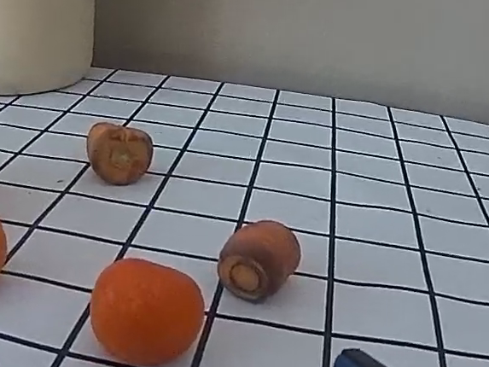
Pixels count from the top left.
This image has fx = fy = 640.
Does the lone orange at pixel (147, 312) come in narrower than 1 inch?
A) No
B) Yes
A) No
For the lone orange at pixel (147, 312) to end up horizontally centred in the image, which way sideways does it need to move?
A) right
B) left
A) right
